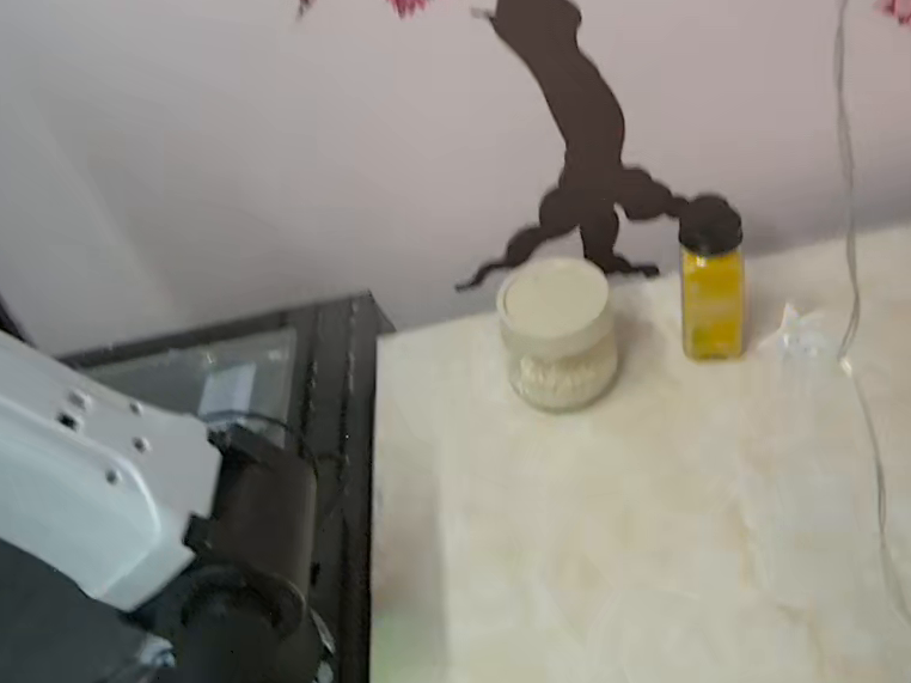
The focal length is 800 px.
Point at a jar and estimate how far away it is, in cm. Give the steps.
Location: (556, 321)
Endpoints: (546, 258), (571, 409)
Size in the image = √((571 − 546)² + (409 − 258)²) = 153 px
Physical size ≈ 10.6 cm
Depth = focal length × physical size / size in the image = 800 × 10.6 / 153 = 55.4 cm
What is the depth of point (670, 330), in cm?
64.1
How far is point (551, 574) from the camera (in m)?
0.487
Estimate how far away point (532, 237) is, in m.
0.721
